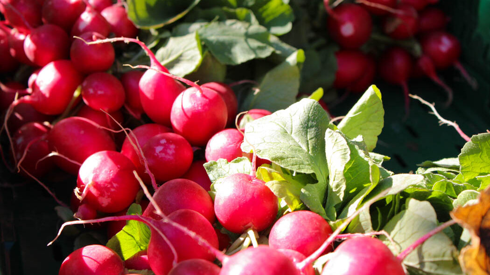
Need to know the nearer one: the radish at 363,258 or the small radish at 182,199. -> The closer one is the radish.
